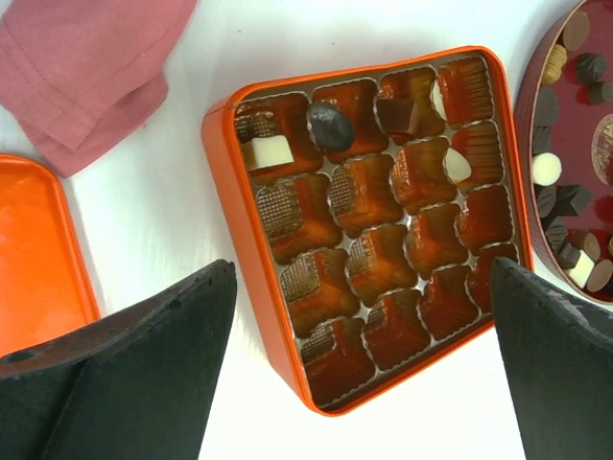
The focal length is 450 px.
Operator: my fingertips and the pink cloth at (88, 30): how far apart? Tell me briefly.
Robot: roughly 15.7 centimetres
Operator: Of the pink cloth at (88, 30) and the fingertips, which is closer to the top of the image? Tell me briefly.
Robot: The pink cloth at (88, 30) is closer to the top edge than the fingertips.
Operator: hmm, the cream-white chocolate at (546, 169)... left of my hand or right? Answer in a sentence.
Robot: Pretty sure it's right.
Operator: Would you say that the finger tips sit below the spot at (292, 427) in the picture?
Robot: No.
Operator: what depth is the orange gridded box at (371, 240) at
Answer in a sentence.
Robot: It's roughly 27.8 centimetres from the lens.
